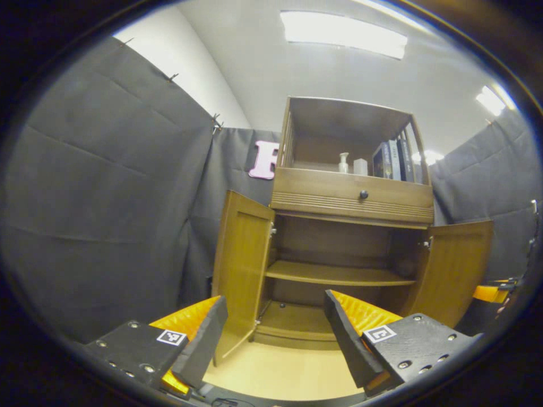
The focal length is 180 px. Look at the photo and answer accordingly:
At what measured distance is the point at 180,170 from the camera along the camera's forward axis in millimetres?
1054

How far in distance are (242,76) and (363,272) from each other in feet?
8.27

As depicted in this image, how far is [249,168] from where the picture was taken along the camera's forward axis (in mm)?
1342

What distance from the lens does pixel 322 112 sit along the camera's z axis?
2.634 feet

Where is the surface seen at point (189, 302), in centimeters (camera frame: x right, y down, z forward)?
(-61.3, 84.0, 105.6)

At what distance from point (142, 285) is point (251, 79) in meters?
2.54

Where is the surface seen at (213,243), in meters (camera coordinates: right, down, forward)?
(-0.401, 0.317, 1.172)

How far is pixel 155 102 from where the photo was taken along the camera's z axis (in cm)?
76.0

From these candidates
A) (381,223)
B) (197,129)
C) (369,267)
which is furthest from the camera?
(197,129)

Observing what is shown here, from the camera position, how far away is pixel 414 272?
49.1 cm

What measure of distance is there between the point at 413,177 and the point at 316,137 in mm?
619

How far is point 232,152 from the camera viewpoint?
138.2 cm

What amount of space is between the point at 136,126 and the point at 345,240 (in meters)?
1.34

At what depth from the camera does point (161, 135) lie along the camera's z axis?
33.88 inches

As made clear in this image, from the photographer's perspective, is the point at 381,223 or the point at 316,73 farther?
the point at 316,73

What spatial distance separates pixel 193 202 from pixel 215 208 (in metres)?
0.17

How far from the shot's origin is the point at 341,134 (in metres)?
0.92

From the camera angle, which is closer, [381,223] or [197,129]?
[381,223]

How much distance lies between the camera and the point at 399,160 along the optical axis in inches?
26.39

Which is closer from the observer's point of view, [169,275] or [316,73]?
[169,275]

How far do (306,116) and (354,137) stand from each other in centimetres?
31.3

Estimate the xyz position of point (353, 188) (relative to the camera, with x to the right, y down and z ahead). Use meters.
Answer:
(0.283, -0.059, 0.578)

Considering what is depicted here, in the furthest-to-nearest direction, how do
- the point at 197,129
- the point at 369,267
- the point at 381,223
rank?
the point at 197,129, the point at 369,267, the point at 381,223
